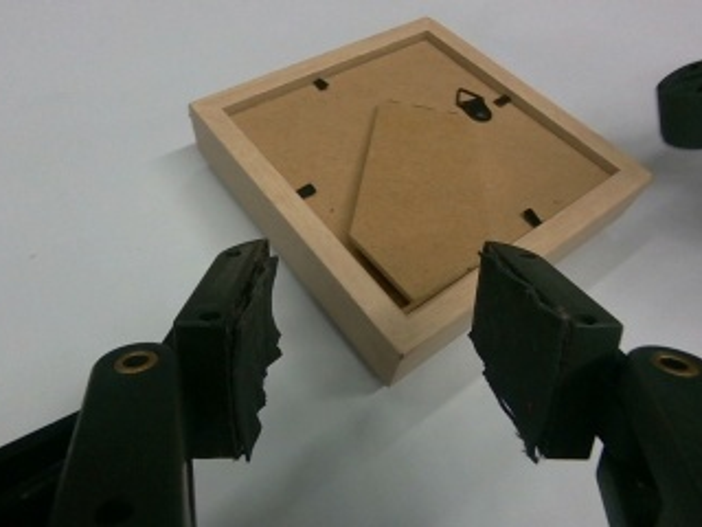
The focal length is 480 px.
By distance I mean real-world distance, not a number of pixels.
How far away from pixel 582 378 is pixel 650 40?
0.29m

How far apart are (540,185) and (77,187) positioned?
177 millimetres

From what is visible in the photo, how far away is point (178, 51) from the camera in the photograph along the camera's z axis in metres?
0.24

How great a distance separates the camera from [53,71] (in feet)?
0.74

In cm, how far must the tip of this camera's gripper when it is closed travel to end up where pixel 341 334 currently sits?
5.1

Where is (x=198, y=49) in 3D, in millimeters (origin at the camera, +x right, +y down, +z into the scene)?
(-79, -111, 244)

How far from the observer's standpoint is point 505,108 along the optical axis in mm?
193

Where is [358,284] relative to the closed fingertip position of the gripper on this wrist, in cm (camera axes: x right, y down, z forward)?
(-0.3, -0.2, 2.3)

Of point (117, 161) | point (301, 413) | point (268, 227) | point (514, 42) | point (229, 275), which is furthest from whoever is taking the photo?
point (514, 42)

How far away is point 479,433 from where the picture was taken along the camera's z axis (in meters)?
0.15

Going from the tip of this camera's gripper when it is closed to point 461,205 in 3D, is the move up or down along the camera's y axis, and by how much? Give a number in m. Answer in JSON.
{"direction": "up", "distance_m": 0.026}

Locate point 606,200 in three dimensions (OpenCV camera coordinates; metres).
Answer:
(0.086, -0.021, 0.164)

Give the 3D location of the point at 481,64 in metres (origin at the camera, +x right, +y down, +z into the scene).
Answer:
(0.055, -0.083, 0.201)

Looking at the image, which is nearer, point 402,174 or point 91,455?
point 91,455

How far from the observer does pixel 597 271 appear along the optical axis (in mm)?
186

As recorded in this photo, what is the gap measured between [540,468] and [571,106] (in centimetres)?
17.9

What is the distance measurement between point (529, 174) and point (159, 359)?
14.8 cm

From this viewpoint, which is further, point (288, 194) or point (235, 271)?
point (288, 194)

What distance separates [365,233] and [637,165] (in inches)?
4.21

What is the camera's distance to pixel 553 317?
73 mm

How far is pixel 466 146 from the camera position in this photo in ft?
0.57

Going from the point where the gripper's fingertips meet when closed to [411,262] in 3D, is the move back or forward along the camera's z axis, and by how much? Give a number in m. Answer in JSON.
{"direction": "forward", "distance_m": 0.028}

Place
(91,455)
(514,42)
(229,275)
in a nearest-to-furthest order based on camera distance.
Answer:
(91,455) < (229,275) < (514,42)

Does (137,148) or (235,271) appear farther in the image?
(137,148)

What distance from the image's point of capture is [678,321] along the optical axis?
176 millimetres

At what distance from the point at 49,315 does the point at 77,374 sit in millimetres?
26

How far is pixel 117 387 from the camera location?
0.06 m
